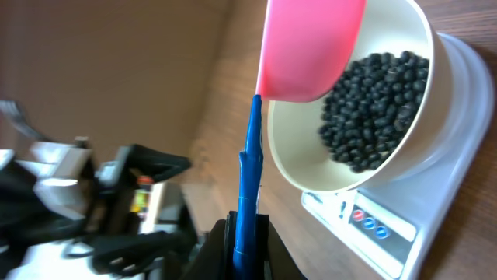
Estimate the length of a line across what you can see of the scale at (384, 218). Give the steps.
Real size ≈ 19.0 cm
Opposite edges: (349, 247), (492, 79)
Size in the image = √((492 - 349)² + (247 - 79)²) = 221 px
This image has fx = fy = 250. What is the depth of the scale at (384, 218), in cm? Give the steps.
Depth = focal length · real size / size in the image = 250 · 19.0 / 221 = 21.5 cm
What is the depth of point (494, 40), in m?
0.198
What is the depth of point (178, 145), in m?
0.993
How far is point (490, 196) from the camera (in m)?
0.184
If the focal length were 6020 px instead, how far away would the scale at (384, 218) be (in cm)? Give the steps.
Depth = focal length · real size / size in the image = 6020 · 19.0 / 221 = 517.6 cm
